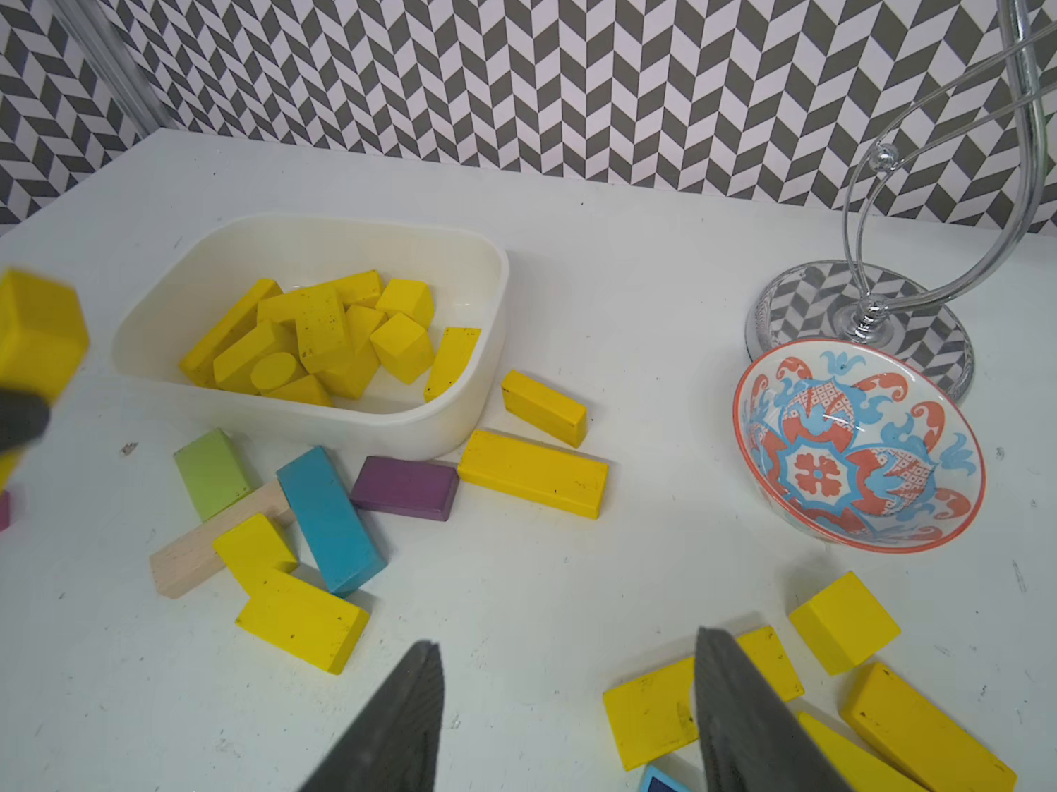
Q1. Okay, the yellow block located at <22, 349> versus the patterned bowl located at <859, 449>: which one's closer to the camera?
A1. yellow block

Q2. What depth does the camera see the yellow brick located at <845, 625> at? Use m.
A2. 0.225

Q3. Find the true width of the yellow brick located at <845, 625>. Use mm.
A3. 39

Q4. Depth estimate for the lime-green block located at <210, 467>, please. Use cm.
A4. 30.4

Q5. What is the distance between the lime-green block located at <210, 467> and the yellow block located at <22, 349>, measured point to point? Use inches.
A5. 8.0

